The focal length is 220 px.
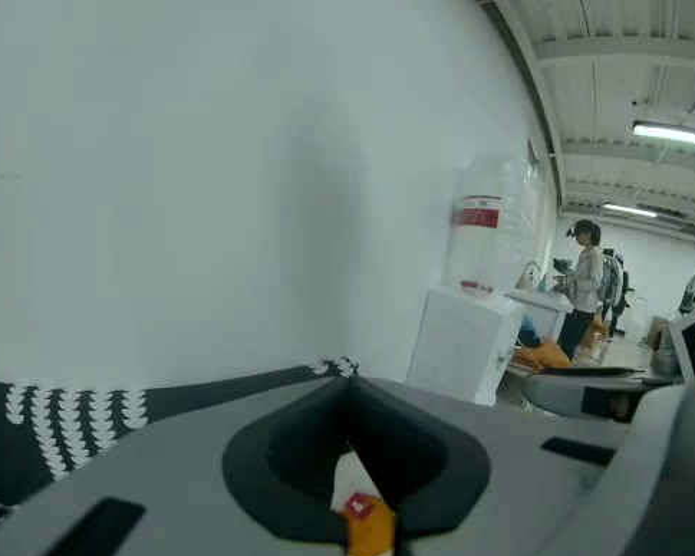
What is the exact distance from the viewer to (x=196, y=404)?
33.2 centimetres

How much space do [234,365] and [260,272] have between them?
0.208 meters

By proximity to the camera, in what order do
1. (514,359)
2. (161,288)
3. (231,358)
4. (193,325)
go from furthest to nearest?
(514,359), (231,358), (193,325), (161,288)

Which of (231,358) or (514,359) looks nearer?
(231,358)

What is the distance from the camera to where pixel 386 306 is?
2.161 feet

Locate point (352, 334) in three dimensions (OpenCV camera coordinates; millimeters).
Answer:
(14, 156, 597)

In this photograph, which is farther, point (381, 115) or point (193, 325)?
point (381, 115)

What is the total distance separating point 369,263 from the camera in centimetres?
57.3

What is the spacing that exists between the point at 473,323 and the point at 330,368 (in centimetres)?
46.0

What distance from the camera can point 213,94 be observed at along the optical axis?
267mm

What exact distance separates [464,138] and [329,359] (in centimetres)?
96.0

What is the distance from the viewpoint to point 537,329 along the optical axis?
49.88 inches

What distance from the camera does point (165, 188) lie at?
0.272 meters

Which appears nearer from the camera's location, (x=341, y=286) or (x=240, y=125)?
(x=240, y=125)

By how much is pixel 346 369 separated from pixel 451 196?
701 millimetres

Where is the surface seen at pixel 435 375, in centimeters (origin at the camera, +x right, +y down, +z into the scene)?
(32.4, 36.1, 73.9)

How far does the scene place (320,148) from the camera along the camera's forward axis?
0.414m

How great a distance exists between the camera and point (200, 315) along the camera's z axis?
35.4cm

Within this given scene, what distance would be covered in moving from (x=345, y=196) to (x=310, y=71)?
0.289m

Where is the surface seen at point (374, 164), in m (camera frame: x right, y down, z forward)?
(0.067, -0.283, 0.503)

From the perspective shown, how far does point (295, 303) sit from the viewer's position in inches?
18.46

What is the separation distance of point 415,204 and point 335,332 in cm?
44.3

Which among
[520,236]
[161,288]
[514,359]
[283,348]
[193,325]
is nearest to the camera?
[161,288]
